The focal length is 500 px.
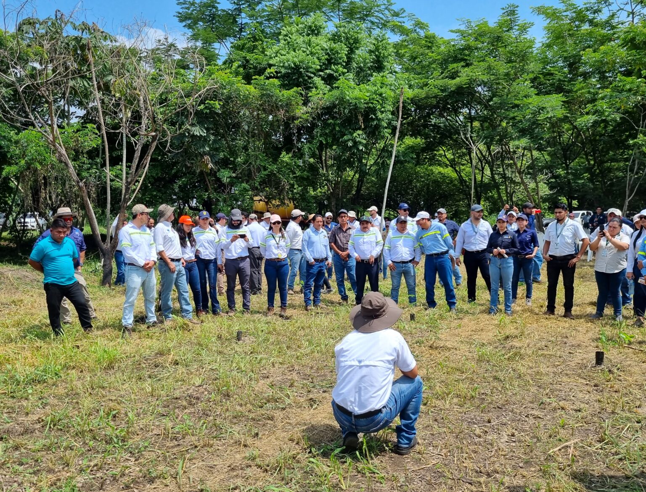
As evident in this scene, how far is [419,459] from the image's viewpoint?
3.75 meters

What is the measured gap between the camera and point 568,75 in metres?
18.6

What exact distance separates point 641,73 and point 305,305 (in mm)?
14130

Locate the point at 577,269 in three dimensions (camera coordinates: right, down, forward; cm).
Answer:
(708, 66, 1397)

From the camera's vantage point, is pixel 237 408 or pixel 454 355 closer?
pixel 237 408

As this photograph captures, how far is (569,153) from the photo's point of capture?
2195cm

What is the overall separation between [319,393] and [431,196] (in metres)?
22.3

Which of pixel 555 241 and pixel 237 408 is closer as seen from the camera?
pixel 237 408

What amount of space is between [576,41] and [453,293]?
14.7 meters

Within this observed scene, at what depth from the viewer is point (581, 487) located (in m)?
3.33

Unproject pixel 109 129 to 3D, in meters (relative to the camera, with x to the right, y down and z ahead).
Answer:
(-4.89, -2.66, 11.48)

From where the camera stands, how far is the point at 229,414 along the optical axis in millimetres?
4531

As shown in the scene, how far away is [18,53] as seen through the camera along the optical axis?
9.99 metres

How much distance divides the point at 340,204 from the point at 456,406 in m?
16.8

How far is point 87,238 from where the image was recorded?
18.9 meters

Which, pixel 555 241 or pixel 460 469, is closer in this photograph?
pixel 460 469

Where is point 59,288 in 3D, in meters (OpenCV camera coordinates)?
(-3.51, 0.57, 6.71)

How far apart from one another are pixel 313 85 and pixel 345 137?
2.34m

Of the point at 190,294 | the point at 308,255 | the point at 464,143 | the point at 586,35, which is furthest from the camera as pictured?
the point at 464,143

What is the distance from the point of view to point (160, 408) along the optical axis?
184 inches

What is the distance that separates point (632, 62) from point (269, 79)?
1163 cm

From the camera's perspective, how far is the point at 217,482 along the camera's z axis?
11.4ft

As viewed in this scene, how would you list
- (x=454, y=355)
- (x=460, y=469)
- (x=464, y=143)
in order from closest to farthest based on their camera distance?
(x=460, y=469)
(x=454, y=355)
(x=464, y=143)
